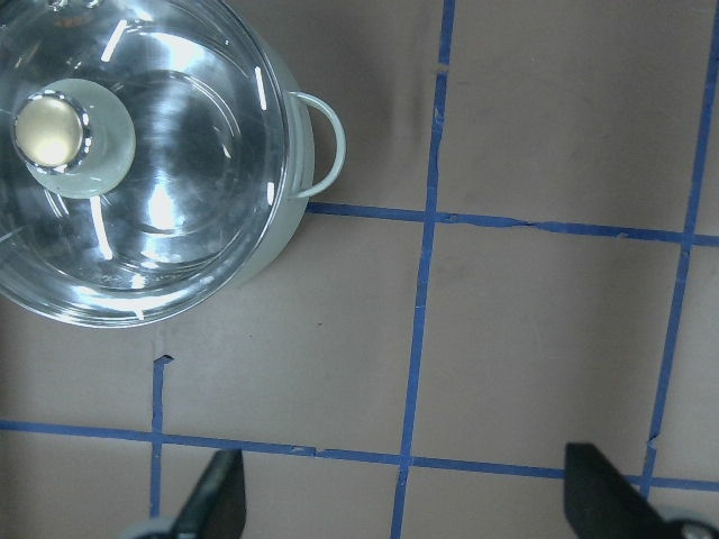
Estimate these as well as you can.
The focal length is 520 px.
How much distance separates the camera from the spot at column 312, row 509? Answer in a sentence.

Seen from the camera, the spot at column 312, row 509 lies at a depth of 51.2 centimeters.

At what distance from the camera does the spot at column 83, row 108 appear? Answer in a sentence.

The camera depth at the spot at column 83, row 108 is 28.3 centimeters.

how far is the spot at column 312, row 509 from the spot at column 609, row 106 in real life
Answer in a sentence.

The Euclidean distance from the spot at column 609, row 106 to the spot at column 312, row 509 measures 46.8 centimeters.

Estimate depth: the spot at column 3, row 44. Answer in a sentence.

From the viewpoint of this photo, the spot at column 3, row 44 is 35.0 centimeters away.

Nearer to camera: the spot at column 289, row 155, or the spot at column 285, row 435? Answer in a sentence.

In the comparison between the spot at column 289, row 155 and the spot at column 285, row 435, the closer to the camera is the spot at column 289, row 155.

Tell me how far it is between the spot at column 285, row 435 and the spot at column 3, row 44. Answer in a sentence.

The actual distance between the spot at column 285, row 435 and the spot at column 3, row 44 is close to 38.8 centimeters.

